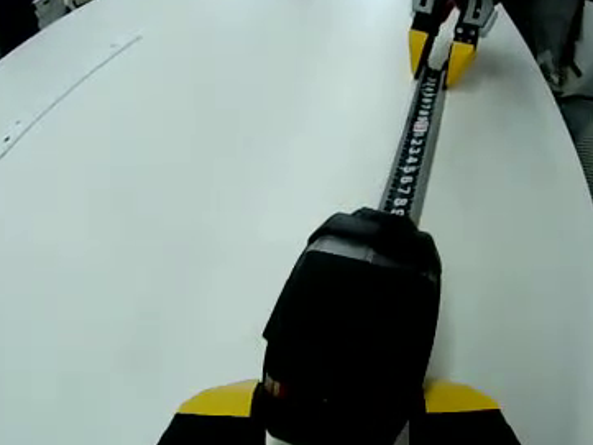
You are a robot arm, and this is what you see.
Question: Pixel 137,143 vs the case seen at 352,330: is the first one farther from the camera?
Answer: Yes

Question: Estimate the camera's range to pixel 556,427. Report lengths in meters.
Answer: 0.113

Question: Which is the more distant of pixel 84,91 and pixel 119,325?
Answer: pixel 84,91

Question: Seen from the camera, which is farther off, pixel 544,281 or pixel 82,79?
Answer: pixel 82,79

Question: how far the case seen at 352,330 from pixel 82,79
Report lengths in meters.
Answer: 0.510

